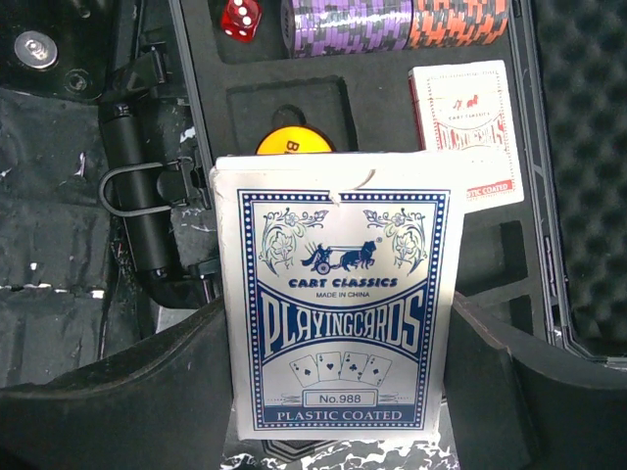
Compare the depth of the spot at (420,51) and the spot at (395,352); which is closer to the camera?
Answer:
spot at (395,352)
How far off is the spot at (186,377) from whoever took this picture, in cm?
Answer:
8.9
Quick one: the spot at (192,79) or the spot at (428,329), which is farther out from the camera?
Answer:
spot at (192,79)
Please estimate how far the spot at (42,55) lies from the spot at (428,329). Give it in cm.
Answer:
25.8
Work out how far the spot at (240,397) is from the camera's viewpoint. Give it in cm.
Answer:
12.9
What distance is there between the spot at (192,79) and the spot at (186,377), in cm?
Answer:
17.4
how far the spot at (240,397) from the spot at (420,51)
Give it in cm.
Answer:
21.7
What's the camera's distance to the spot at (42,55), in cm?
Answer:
24.9
